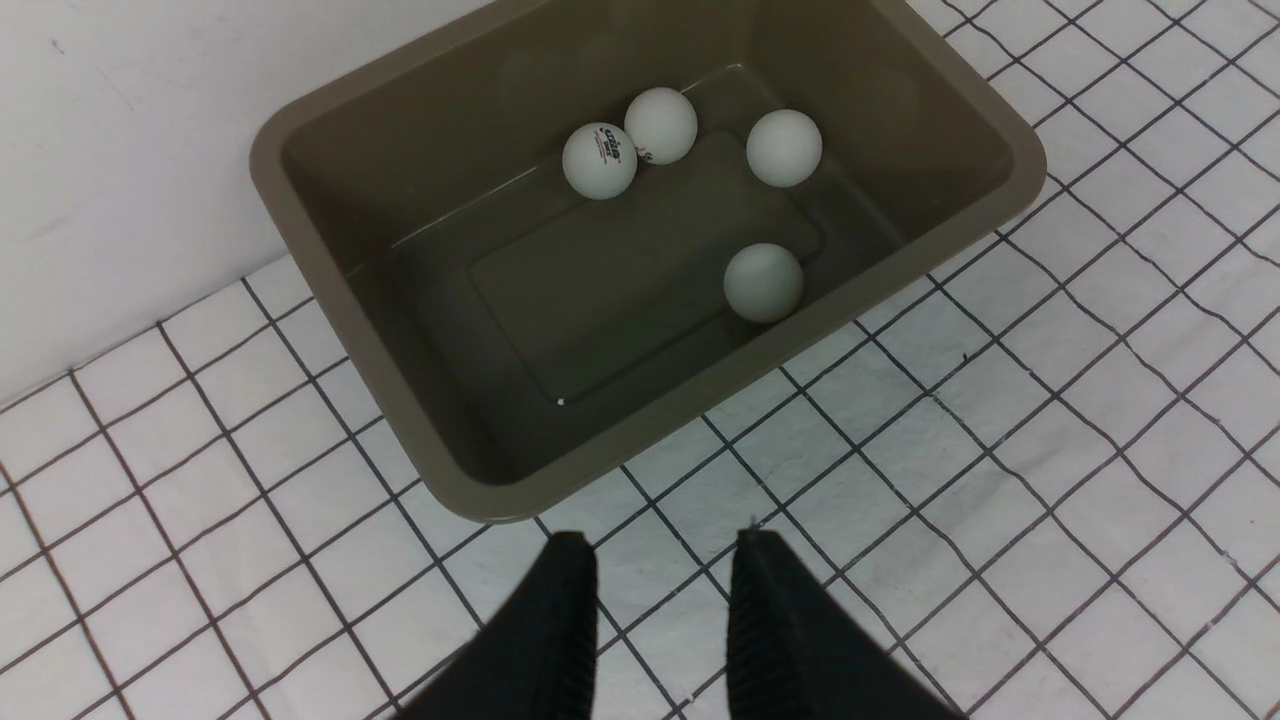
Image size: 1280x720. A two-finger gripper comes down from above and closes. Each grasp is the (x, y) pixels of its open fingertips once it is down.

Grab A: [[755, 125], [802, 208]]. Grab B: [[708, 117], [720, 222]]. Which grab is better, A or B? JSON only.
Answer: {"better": "A", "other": "misses"}

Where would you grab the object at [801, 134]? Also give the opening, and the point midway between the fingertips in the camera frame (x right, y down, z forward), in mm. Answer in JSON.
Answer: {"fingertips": [[742, 132], [789, 211]], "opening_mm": 58, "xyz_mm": [66, -110, 496]}

